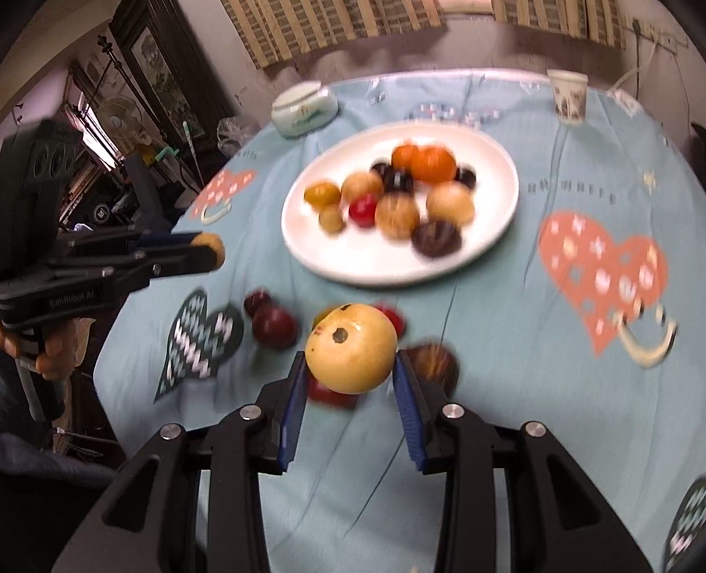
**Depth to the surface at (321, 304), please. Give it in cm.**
25.3 centimeters.

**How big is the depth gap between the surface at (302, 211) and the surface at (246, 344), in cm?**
6.1 centimeters.

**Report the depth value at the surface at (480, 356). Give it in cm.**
18.4 centimeters.

